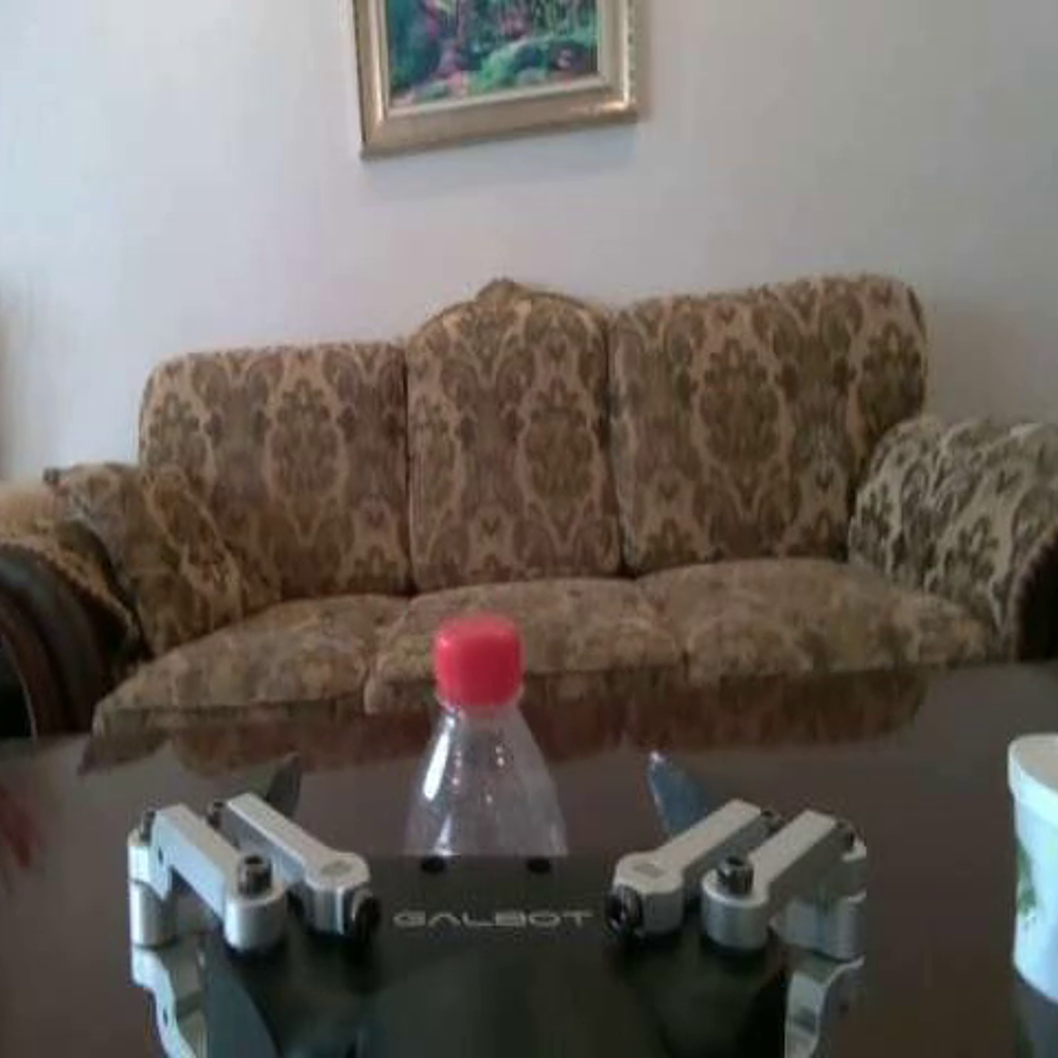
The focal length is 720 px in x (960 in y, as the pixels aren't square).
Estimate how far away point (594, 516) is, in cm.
179.1
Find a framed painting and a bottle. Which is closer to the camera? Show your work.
Framed painting: at (452, 71), depth ≈ 206.4 cm
Bottle: at (486, 799), depth ≈ 26.6 cm
Compare the depths: 26.6 < 206.4
Closer to the camera: bottle
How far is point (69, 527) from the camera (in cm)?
151.3
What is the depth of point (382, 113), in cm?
208.5
